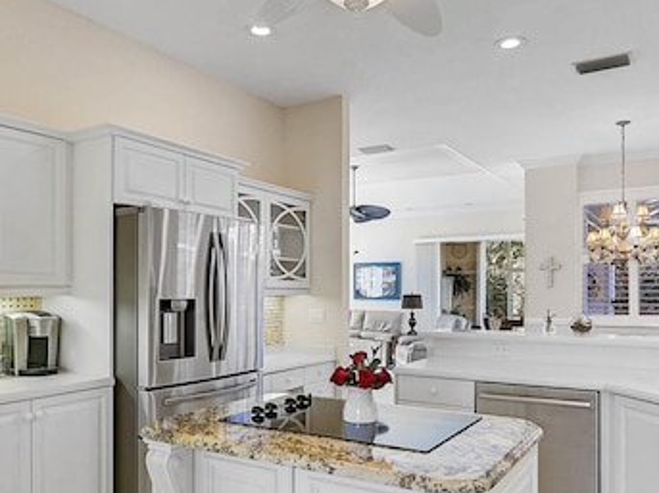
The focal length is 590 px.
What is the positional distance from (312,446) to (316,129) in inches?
141

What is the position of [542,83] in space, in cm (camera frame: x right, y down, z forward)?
(156, -117, 443)

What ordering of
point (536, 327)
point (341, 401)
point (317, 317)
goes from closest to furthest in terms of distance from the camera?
point (341, 401)
point (317, 317)
point (536, 327)

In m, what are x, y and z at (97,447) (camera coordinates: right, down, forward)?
(-1.16, 1.02, 2.91)

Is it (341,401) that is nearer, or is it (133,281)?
(341,401)

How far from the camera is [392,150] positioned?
21.2ft

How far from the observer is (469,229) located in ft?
34.9

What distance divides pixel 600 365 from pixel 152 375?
2.44m

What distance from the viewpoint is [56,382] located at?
2.80 meters

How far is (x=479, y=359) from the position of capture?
3.70m

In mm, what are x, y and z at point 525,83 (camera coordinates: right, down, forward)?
(1432, -1172, 4431)

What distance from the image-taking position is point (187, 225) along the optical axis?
3178 millimetres

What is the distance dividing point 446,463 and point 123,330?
205cm

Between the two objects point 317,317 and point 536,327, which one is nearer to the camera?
point 317,317

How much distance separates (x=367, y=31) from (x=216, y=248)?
61.2 inches

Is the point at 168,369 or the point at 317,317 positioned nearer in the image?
the point at 168,369

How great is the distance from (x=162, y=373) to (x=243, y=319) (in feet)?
2.11

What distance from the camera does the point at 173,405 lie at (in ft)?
9.98

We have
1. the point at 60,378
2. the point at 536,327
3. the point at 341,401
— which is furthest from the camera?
the point at 536,327

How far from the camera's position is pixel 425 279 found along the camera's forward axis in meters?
11.1

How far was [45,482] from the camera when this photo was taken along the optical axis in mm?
2652

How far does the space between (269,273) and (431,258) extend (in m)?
7.12

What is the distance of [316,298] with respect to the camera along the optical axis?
4.71 m
